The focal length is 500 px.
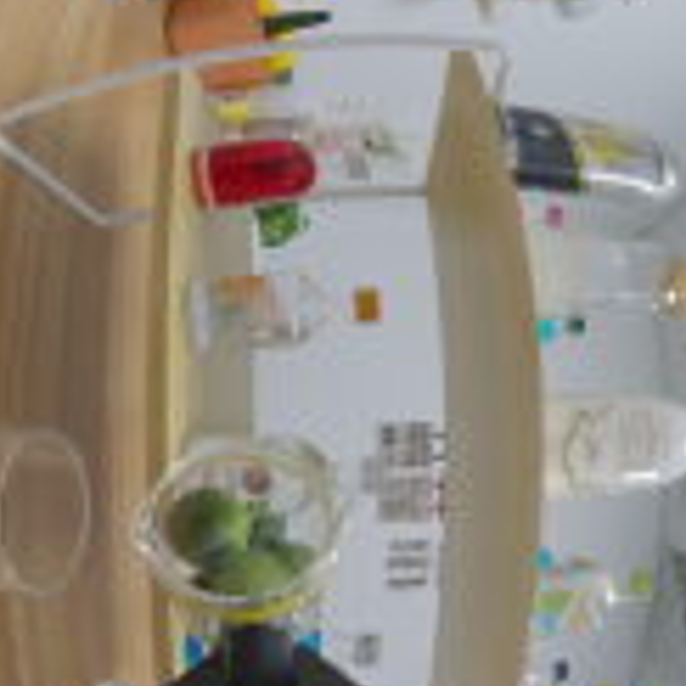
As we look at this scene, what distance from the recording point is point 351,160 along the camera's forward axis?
26.9 cm

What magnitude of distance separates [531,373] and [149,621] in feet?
1.731

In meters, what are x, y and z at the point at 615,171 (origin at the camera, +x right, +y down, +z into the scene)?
(0.173, -0.111, 0.254)

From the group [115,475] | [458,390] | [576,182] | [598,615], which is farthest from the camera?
[115,475]

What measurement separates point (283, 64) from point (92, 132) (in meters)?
0.409

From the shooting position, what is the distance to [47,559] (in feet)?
0.497

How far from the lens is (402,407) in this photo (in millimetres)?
2043

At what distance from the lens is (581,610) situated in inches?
8.15

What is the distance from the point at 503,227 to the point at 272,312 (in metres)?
0.122

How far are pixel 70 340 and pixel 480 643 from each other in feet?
1.296

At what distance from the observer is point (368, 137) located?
57.91 inches

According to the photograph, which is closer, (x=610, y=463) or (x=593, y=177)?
(x=610, y=463)

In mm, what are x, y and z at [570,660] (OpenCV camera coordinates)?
(1195, 1432, 1807)

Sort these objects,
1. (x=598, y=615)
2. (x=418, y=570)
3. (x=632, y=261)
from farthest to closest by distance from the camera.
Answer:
(x=418, y=570), (x=632, y=261), (x=598, y=615)

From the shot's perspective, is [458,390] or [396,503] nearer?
[458,390]

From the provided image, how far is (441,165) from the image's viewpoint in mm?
350

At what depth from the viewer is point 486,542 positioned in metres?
0.255

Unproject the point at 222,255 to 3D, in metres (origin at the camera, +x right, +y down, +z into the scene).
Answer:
(-0.080, -0.061, 0.325)

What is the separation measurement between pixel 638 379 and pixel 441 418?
104.1 centimetres

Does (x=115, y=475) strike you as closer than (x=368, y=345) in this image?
Yes

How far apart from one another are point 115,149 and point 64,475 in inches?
17.24

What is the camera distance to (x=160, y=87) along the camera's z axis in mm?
616

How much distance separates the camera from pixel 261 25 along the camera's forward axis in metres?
0.622
